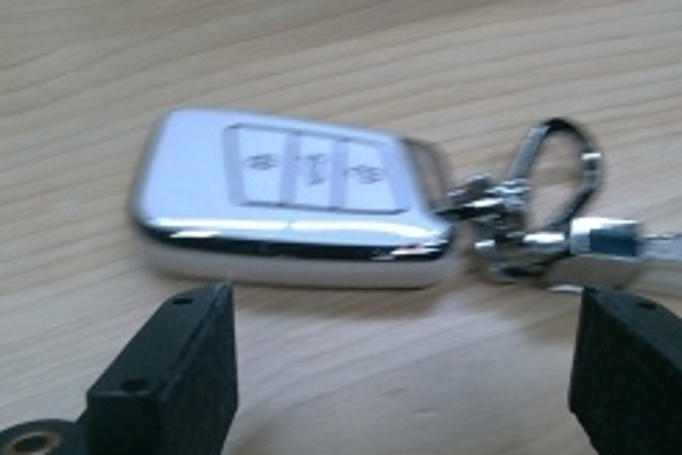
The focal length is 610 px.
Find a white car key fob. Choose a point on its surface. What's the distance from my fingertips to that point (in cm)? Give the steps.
Where the fingertips would meet: at (398, 333), depth ≈ 11.4 cm
White car key fob: at (283, 202), depth ≈ 12.2 cm
Forward = object depth − fingertip depth = 12.2 − 11.4 = 0.8 cm
Right of the fingertips ≈ -2.2 cm
Down from the fingertips ≈ -2.6 cm
Distance = √(forward² + right² + down²) = √(0.8² + (-2.2)² + (-2.6)²) = 3.5 cm
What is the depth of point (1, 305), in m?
0.125
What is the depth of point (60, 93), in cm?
15.7
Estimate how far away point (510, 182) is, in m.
0.138
